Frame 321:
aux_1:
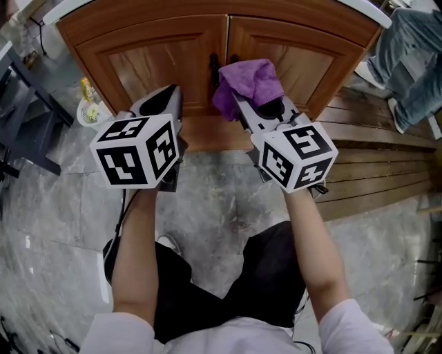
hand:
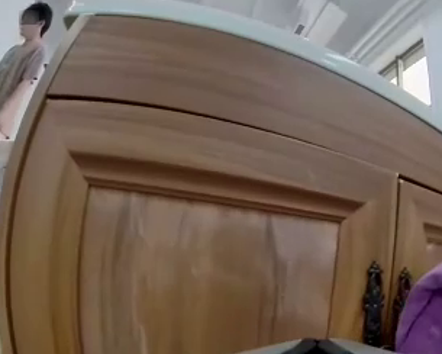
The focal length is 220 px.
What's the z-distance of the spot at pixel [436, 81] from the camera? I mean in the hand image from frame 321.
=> roughly 2.173 m
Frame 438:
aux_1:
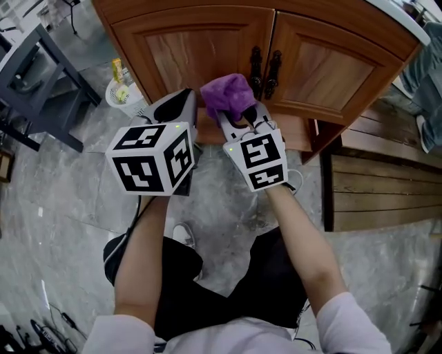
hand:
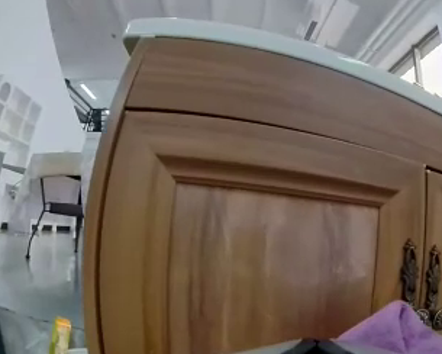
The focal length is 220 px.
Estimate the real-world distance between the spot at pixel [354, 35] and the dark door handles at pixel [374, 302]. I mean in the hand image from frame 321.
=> roughly 5.552 m
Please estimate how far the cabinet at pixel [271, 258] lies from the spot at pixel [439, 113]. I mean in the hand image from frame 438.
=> roughly 0.248 m
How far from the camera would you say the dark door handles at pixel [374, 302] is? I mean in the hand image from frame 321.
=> roughly 0.114 m
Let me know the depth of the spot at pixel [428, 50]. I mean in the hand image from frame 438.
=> roughly 2.924 m
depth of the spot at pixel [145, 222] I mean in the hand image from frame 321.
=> roughly 0.139 m
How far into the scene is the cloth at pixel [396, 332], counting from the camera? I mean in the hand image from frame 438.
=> roughly 0.085 m
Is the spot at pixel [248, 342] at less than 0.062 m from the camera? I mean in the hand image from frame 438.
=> no
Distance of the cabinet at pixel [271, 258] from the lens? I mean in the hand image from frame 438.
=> roughly 0.154 m
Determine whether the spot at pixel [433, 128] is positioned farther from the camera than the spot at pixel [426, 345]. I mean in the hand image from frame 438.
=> yes
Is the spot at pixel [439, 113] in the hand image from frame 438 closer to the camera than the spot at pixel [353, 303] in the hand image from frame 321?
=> no
